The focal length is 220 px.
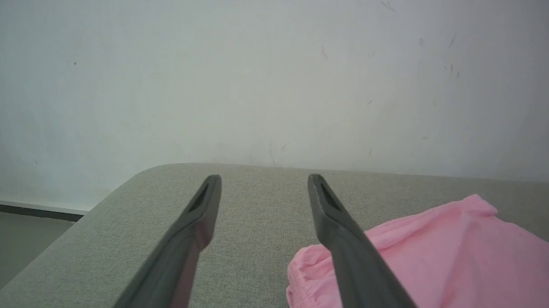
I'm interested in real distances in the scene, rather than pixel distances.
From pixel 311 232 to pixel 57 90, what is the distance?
0.785 m

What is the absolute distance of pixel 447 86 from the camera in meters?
0.486

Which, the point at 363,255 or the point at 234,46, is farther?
the point at 234,46

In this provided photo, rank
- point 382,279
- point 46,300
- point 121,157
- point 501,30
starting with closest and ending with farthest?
point 382,279 → point 46,300 → point 501,30 → point 121,157

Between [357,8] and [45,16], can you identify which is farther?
[45,16]

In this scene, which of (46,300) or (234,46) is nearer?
(46,300)

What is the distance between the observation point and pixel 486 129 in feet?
1.706

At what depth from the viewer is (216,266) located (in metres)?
0.251

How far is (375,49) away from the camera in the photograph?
46.8 cm

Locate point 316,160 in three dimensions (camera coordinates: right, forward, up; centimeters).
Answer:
(11.5, 61.3, -1.9)

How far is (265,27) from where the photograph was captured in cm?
47.2

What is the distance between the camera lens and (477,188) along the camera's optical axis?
38.8 centimetres

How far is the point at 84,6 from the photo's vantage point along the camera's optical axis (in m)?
0.487

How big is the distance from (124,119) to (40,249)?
600mm

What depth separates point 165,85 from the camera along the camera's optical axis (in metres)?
0.559

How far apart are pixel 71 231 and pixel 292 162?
478mm

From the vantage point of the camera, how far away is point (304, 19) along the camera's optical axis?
1.499ft

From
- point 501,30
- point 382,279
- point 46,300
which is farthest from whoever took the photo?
point 501,30

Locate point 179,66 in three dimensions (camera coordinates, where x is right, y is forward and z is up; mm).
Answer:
(-232, 532, 214)

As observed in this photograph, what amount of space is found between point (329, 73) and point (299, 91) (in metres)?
0.077

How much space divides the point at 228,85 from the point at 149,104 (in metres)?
0.232

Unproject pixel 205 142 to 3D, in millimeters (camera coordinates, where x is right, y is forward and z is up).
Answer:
(-198, 627, 31)

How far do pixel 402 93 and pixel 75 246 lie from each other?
26.00 inches
